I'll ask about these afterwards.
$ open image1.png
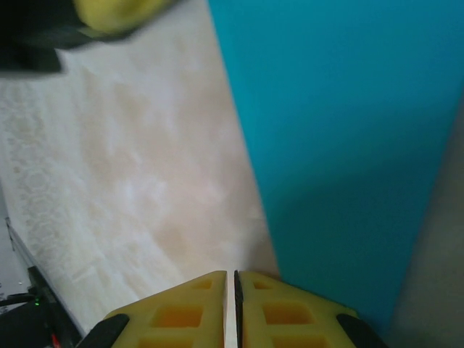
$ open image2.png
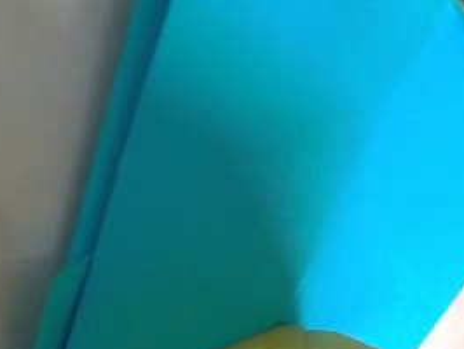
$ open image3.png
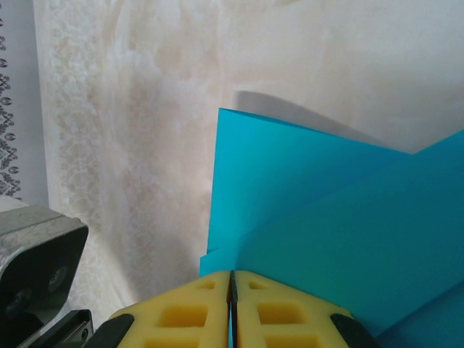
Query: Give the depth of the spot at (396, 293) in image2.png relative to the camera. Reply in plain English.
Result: The spot at (396, 293) in image2.png sits 10.8cm from the camera.
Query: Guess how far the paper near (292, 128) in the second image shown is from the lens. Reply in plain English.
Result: Relative to the camera, the paper near (292, 128) in the second image shown sits at a depth of 7.7cm.
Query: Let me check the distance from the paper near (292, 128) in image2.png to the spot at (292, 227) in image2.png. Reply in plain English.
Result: The direct distance between the paper near (292, 128) in image2.png and the spot at (292, 227) in image2.png works out to 1.4cm.
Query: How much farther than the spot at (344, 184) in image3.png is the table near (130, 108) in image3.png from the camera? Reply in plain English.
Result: The table near (130, 108) in image3.png sits deeper in the scene than the spot at (344, 184) in image3.png, by 10.2cm.
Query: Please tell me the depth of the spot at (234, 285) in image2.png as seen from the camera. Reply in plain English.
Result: The distance from the camera to the spot at (234, 285) in image2.png is 8.2cm.
